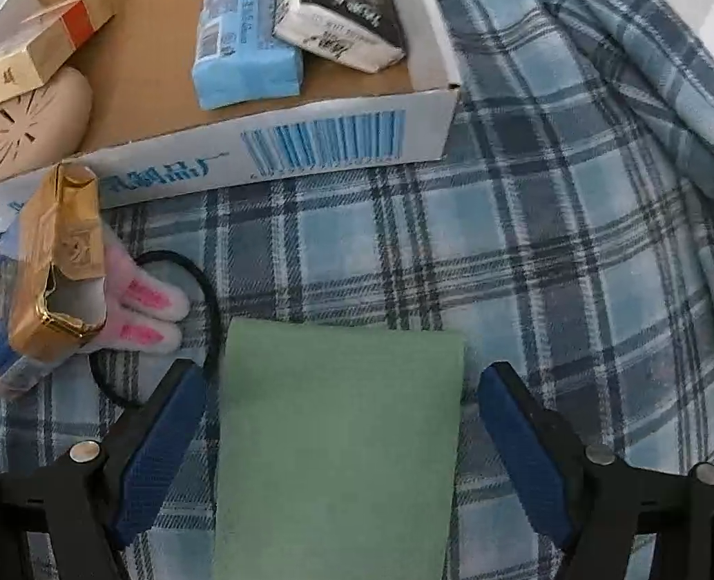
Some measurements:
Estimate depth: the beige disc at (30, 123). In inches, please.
5.7 inches
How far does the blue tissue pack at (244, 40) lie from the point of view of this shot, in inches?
5.4 inches
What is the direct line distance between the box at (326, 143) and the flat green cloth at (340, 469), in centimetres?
9.9 centimetres
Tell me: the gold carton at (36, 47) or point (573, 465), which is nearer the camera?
point (573, 465)
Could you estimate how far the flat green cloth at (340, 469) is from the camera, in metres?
0.115 metres
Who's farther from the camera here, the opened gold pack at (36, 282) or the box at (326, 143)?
the box
